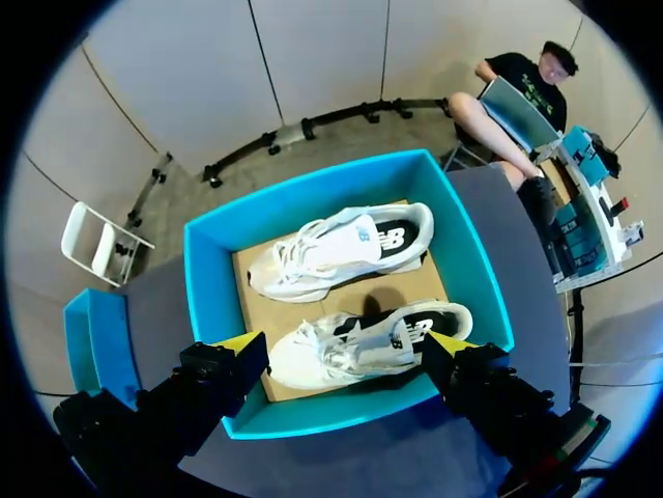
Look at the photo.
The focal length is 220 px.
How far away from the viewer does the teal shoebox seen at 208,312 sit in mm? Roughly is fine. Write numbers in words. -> two hundred forty-nine millimetres
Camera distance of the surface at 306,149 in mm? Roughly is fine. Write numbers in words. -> one thousand four hundred thirty-seven millimetres
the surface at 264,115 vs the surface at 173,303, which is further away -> the surface at 264,115
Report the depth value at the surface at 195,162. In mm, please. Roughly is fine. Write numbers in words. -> one thousand two hundred nine millimetres
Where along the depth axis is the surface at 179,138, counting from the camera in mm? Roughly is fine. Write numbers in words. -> nine hundred sixty-two millimetres
